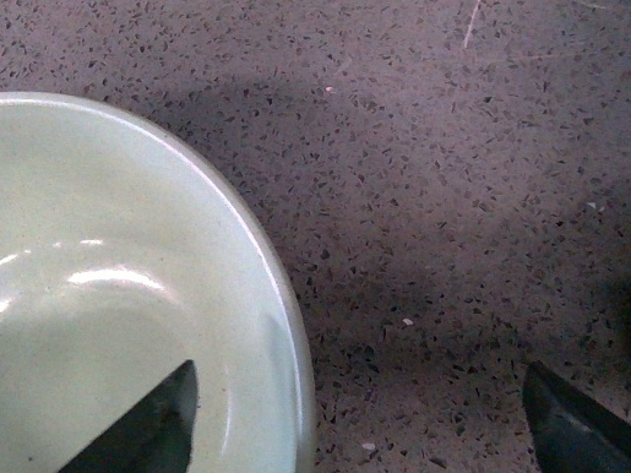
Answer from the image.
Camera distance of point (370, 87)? 6.1 in
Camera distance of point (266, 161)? 6.0 in
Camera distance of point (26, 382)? 5.4 in
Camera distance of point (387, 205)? 5.6 in
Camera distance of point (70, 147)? 4.1 in
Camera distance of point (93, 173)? 4.4 in
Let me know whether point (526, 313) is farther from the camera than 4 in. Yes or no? yes
